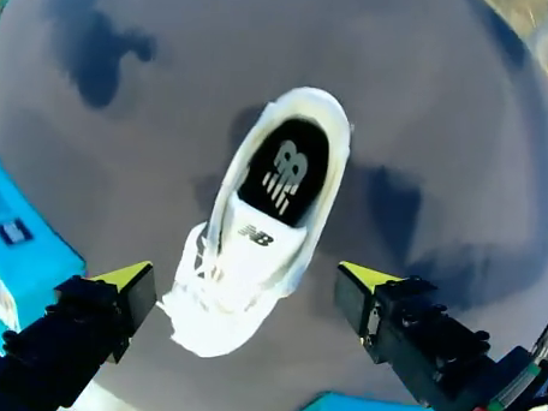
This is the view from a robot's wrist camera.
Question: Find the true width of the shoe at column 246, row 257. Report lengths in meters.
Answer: around 0.074 m

